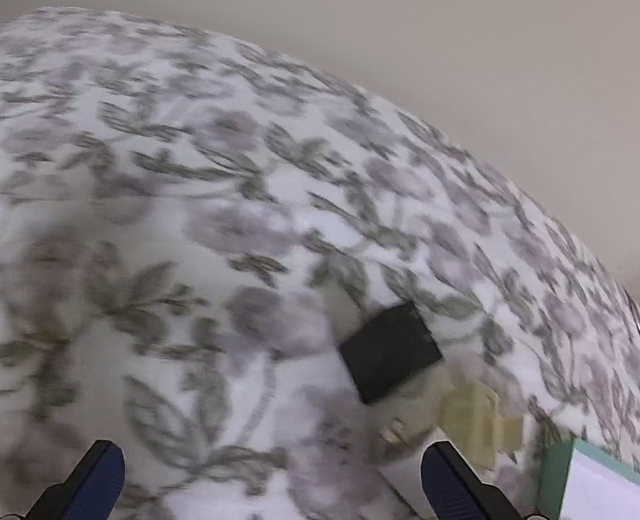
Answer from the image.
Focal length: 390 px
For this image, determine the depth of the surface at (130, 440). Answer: About 15.8 centimetres from the camera.
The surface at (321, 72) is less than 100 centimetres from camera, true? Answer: Yes
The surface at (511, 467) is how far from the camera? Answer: Its depth is about 22.0 centimetres.
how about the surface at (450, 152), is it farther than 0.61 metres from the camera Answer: No
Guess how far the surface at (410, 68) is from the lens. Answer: That's 41.0 centimetres.
